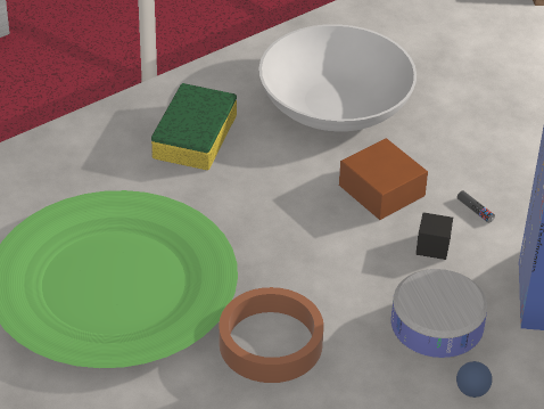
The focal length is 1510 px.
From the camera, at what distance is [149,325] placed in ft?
4.464

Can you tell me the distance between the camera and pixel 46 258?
1.418m

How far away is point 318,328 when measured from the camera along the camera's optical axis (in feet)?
4.378

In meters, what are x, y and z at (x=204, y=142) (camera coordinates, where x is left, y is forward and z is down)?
(0.068, 1.508, -0.061)

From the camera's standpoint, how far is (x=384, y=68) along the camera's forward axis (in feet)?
5.328

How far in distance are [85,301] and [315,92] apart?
378mm

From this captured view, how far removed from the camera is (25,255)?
141.3cm

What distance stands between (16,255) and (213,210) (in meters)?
0.197

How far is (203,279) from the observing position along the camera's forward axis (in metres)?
1.396

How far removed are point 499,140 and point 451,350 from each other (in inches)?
12.44

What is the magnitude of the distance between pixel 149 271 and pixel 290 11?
62.66 inches

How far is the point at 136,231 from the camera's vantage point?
57.01 inches

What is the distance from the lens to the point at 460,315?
1335 millimetres

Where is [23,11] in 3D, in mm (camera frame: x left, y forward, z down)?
(477, 2911, -369)
